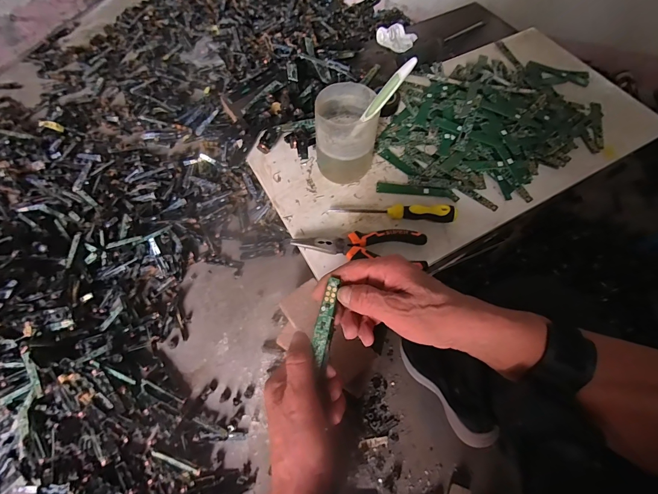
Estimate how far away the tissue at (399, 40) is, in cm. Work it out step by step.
Edge pixels: (378, 27), (411, 47)
True size parallel to the image plane ≈ 7.0 cm
Size in pixels = √((411 - 378)² + (47 - 27)²) = 39 px
Focal length ≈ 340 px
Depth = focal length · true size / size in pixels = 340 · 7.0 / 39 = 61.0 cm
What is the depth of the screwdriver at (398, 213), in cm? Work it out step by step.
Edge pixels: (326, 212), (456, 212)
True size parallel to the image plane ≈ 16.2 cm
Size in pixels = 456 - 326 = 130 px
Depth = focal length · true size / size in pixels = 340 · 16.2 / 130 = 42.4 cm
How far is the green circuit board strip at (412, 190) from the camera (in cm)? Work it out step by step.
Edge pixels: (376, 186), (456, 196)
True size parallel to the image plane ≈ 11.1 cm
Size in pixels = √((456 - 376)² + (196 - 186)²) = 81 px
Depth = focal length · true size / size in pixels = 340 · 11.1 / 81 = 46.6 cm
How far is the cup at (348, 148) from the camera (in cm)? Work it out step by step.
Edge pixels: (346, 82), (346, 184)
True size parallel to the image plane ≈ 13.0 cm
Size in pixels = 184 - 82 = 102 px
Depth = focal length · true size / size in pixels = 340 · 13.0 / 102 = 43.3 cm
